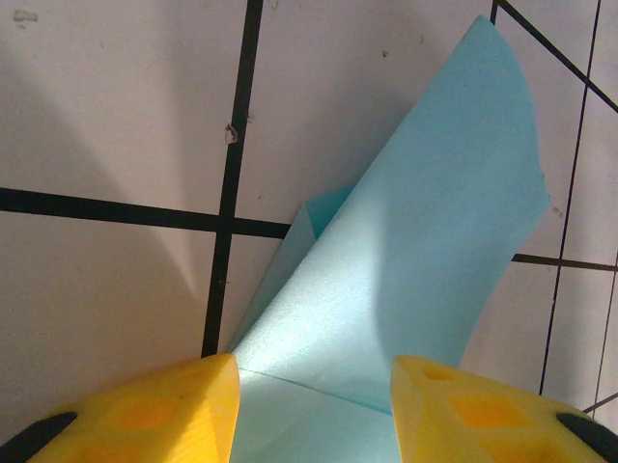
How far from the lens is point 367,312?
0.384 feet

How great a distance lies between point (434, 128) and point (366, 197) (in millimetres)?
36

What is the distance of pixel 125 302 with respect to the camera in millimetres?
79

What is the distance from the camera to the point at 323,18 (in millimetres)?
101

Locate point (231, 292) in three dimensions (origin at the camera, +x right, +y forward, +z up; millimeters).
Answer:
(-18, 93, -14)

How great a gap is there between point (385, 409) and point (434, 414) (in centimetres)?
7.1

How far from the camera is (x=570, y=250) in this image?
217 mm

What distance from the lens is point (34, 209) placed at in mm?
68

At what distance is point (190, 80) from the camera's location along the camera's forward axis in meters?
0.08

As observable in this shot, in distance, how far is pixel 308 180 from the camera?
0.339 feet

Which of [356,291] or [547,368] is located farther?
[547,368]

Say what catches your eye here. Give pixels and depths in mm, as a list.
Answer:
- worktop (116, 116): 74 mm

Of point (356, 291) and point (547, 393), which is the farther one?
point (547, 393)

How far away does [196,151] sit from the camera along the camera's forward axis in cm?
8.4

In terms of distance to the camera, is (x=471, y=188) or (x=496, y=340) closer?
(x=471, y=188)

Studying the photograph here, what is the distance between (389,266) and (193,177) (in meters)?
0.07

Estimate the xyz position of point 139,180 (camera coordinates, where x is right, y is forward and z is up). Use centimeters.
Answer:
(-3.4, 7.8, 1.1)

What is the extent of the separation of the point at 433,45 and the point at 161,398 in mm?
130
